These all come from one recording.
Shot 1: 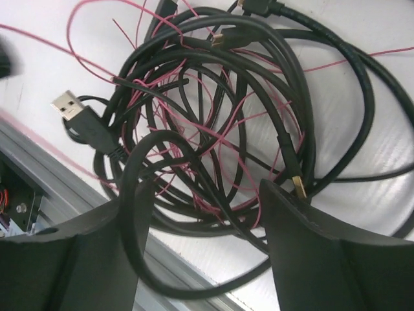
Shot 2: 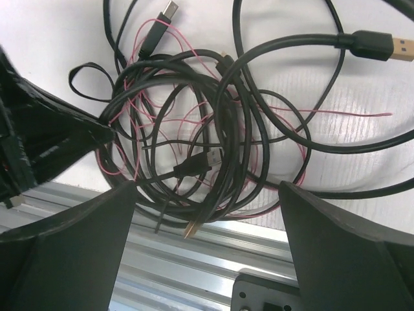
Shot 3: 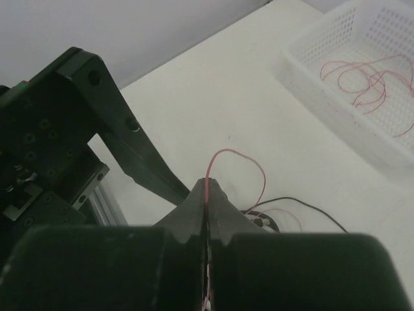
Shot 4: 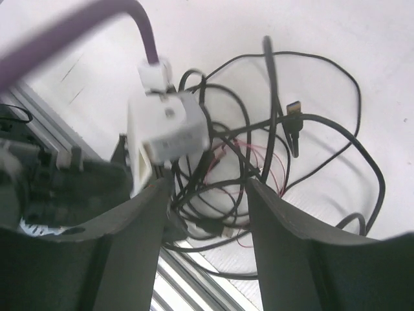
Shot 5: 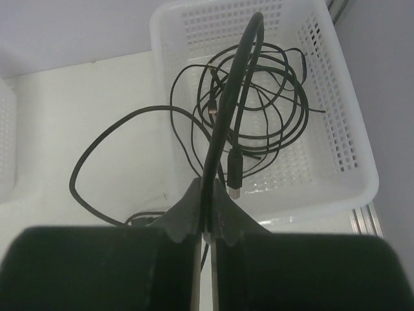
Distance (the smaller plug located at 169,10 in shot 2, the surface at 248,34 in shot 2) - 7 cm
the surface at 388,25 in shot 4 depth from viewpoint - 34 cm
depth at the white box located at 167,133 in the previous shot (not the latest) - 15 cm
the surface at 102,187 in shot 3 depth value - 54 cm
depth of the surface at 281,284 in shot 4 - 8 cm
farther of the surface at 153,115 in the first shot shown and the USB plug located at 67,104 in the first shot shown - the surface at 153,115 in the first shot shown
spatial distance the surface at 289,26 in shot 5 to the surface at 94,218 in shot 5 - 47 cm
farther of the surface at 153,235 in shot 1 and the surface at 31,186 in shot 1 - the surface at 31,186 in shot 1
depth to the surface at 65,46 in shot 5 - 45 cm
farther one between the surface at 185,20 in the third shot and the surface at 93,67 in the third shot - the surface at 185,20 in the third shot
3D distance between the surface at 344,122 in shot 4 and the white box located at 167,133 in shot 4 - 27 cm
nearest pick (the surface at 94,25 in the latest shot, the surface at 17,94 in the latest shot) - the surface at 94,25 in the latest shot
